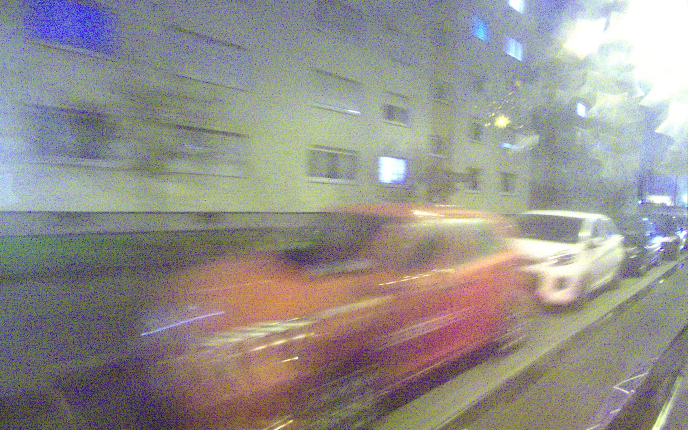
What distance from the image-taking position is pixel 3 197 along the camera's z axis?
8369mm

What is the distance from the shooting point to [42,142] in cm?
909

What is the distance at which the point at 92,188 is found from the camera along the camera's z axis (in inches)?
370

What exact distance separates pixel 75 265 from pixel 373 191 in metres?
11.2

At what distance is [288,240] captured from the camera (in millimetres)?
3421

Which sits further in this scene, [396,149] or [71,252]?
[396,149]

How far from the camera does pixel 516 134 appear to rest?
75.2 ft

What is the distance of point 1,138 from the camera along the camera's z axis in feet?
27.1

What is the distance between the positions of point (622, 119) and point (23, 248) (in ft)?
183

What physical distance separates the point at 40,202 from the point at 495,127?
69.2ft

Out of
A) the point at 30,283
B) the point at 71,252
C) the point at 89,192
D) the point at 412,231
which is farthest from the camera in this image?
the point at 89,192

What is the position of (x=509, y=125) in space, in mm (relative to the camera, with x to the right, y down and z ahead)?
(10606, -5144, 22200)

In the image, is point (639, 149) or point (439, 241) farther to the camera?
point (639, 149)

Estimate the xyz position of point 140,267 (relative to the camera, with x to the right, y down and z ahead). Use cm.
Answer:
(-361, 99, 646)

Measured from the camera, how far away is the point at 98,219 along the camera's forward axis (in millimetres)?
9551

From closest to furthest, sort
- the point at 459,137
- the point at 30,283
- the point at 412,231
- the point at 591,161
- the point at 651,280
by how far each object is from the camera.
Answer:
the point at 412,231, the point at 30,283, the point at 651,280, the point at 459,137, the point at 591,161

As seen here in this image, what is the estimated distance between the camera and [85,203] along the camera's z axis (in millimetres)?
9306

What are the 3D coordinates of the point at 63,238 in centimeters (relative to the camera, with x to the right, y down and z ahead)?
(-639, 62, 824)

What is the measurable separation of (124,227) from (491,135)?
19.1 meters

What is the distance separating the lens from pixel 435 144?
60.9ft

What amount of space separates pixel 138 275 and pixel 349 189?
962cm

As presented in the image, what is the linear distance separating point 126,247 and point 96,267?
5.02 feet
